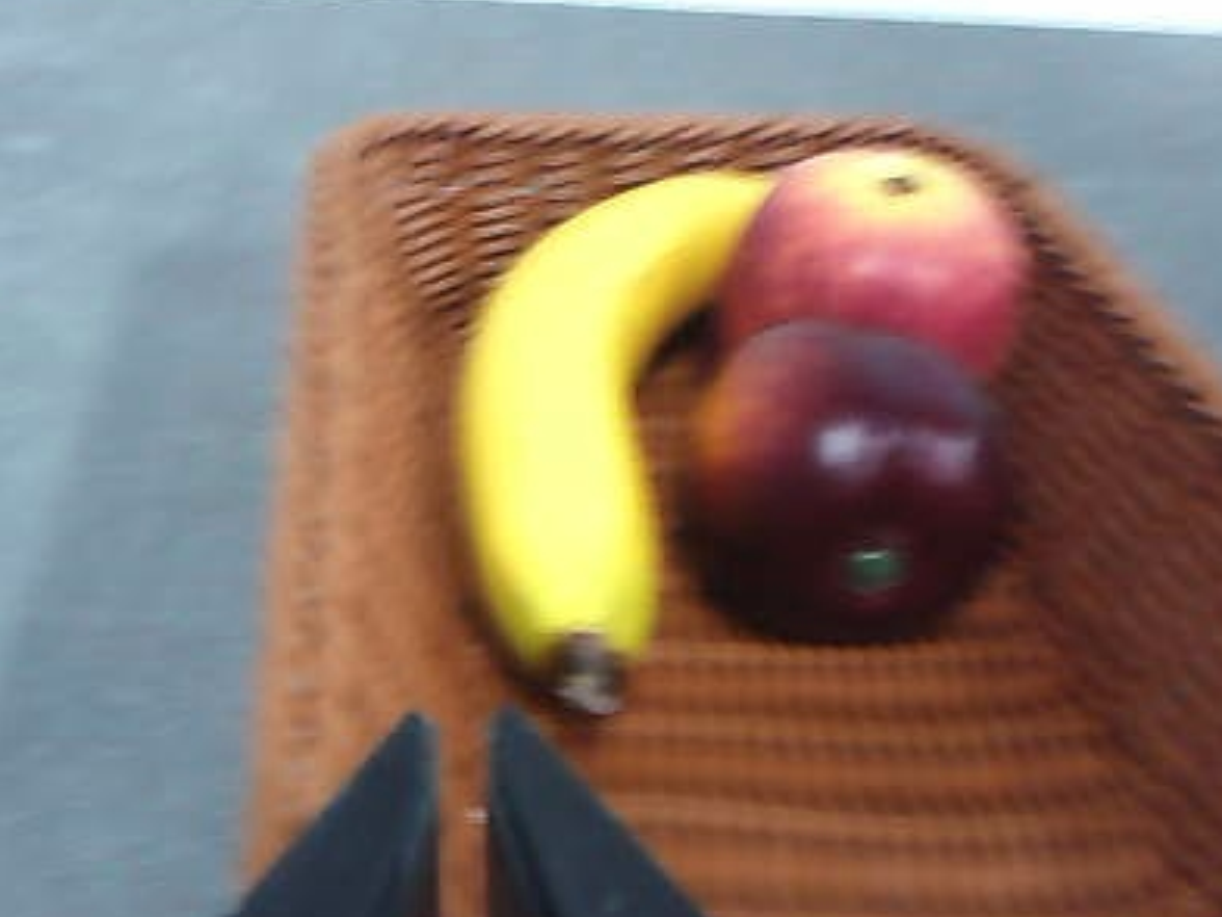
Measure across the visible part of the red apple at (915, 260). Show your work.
Actual size ≈ 6.5 cm
Opposite edges: (742, 243), (1025, 271)
Apparent size = √((1025 - 742)² + (271 - 243)²) = 284 px
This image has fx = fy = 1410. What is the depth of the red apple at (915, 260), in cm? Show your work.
Depth = focal length · actual size / apparent size = 1410 · 6.5 / 284 = 32.3 cm
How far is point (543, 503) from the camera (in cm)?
27.0
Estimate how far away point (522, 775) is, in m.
0.107
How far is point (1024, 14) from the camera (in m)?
0.718
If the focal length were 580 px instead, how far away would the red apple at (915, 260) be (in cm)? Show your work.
Depth = focal length · actual size / apparent size = 580 · 6.5 / 284 = 13.3 cm
